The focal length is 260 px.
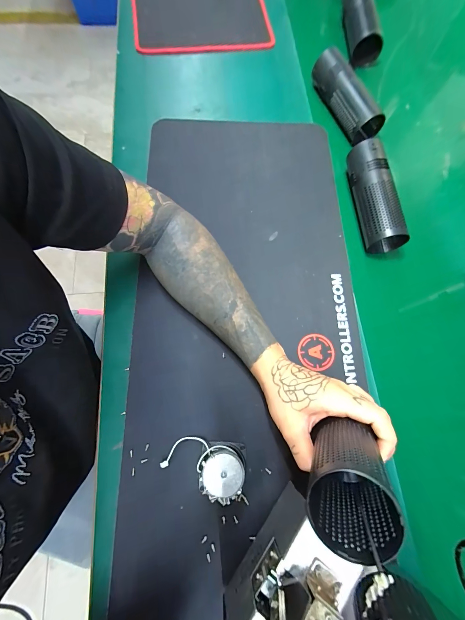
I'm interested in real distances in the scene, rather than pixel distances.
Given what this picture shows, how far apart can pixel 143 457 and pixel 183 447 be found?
46mm

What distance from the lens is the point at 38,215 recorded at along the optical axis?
19.3cm

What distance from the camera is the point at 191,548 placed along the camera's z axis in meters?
0.272

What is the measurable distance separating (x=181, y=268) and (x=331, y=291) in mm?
217

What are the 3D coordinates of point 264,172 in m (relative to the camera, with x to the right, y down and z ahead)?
(0.055, -0.234, 0.439)

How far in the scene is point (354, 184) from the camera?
413 millimetres

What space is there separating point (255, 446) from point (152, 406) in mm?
131

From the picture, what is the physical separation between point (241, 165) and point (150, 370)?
1.195 feet

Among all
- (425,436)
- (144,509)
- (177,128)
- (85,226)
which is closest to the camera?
(85,226)

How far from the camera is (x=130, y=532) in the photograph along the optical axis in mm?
272

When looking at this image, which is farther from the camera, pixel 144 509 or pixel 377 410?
pixel 144 509

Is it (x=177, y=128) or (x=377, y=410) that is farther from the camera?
(x=177, y=128)

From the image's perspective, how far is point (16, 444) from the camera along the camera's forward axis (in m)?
0.211

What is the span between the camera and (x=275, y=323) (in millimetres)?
351

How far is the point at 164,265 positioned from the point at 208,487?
24.4cm

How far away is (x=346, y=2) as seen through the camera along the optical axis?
58.4cm

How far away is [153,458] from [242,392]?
4.91 inches

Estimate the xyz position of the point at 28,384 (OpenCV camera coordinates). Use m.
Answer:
(-0.188, 0.069, 0.239)

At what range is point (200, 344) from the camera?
336 millimetres

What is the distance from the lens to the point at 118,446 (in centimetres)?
30.0

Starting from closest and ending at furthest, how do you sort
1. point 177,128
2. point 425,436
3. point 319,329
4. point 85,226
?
point 85,226 → point 319,329 → point 177,128 → point 425,436

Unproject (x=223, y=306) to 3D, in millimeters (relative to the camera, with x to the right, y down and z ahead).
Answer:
(-10, -3, 292)
